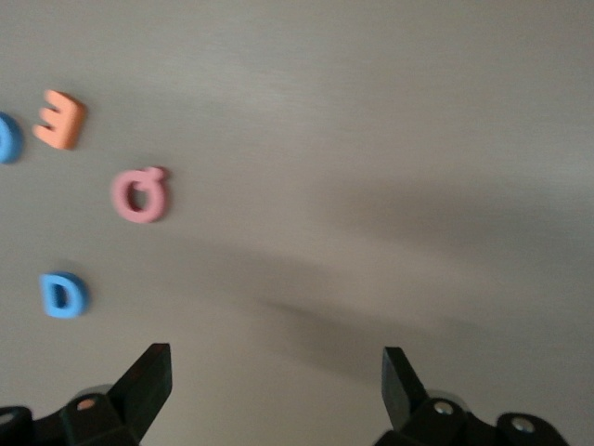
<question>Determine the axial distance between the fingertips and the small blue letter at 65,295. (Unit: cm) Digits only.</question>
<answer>8.6</answer>
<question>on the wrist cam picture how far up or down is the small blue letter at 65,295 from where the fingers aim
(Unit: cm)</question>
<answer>up 0.7</answer>
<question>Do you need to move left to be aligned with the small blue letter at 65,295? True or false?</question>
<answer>True.</answer>
